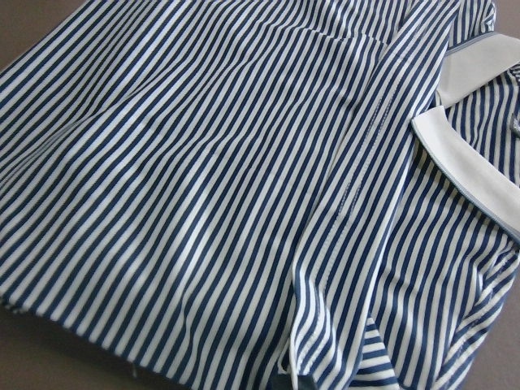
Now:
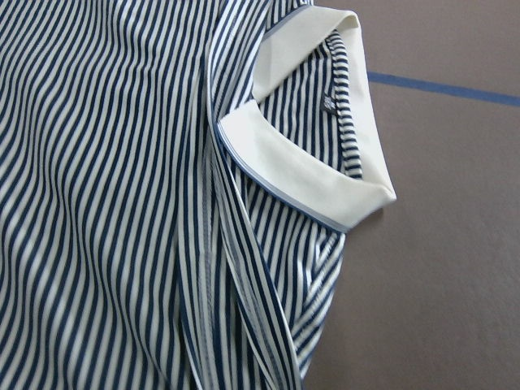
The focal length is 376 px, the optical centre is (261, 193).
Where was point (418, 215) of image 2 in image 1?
out of view
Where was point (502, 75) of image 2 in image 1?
out of view
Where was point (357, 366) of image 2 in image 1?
out of view
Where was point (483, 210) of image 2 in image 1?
out of view
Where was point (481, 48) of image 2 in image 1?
out of view
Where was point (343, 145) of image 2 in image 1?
out of view
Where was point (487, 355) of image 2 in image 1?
out of view
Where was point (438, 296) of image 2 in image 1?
out of view
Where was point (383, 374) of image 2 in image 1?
out of view
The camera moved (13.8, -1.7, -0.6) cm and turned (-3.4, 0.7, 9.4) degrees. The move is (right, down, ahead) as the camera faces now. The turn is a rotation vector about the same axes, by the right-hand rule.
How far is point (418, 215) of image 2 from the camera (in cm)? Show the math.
Same point in image 1: out of view, so can't triangulate
Depth by eye ~ 25.1 cm
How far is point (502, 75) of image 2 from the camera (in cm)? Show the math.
Same point in image 1: out of view, so can't triangulate
Depth by eye ~ 31.2 cm
